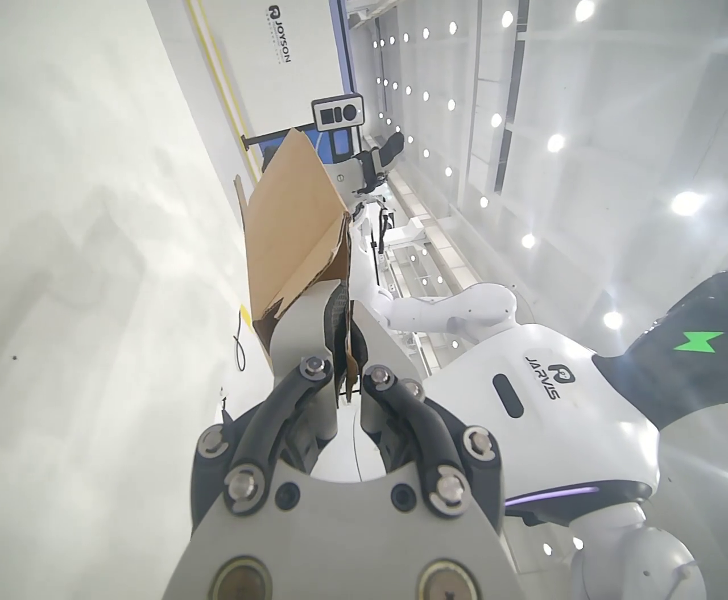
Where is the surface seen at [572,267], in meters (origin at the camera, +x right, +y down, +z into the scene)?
(3.469, -0.573, 4.061)

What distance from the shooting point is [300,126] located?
2.54 meters

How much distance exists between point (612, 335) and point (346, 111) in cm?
520.5

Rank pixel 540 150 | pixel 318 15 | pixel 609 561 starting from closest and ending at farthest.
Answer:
pixel 609 561 < pixel 318 15 < pixel 540 150

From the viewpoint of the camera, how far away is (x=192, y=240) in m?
0.44

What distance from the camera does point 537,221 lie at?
14.524 feet

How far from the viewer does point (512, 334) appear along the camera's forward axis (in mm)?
470

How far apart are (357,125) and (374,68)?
8139 millimetres

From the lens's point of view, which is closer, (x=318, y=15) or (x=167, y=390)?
(x=167, y=390)

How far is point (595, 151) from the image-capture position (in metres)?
3.27

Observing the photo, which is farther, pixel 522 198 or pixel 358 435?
pixel 522 198

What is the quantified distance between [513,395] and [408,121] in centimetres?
807.0

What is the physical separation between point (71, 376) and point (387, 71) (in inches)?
341.47

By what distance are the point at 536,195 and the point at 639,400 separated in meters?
5.06

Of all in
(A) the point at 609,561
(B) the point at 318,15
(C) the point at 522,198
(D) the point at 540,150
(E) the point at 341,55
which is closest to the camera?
(A) the point at 609,561

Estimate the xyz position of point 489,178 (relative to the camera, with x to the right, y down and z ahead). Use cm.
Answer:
(271.7, -243.7, 511.5)

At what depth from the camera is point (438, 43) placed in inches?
198.21

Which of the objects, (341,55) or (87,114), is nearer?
(87,114)

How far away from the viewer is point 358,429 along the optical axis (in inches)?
19.40

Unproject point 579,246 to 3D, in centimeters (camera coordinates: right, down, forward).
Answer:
(343.1, -86.2, 387.9)

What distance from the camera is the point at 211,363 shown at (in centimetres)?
43.6

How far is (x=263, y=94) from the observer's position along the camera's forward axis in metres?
2.37

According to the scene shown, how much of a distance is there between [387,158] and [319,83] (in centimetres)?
273.3
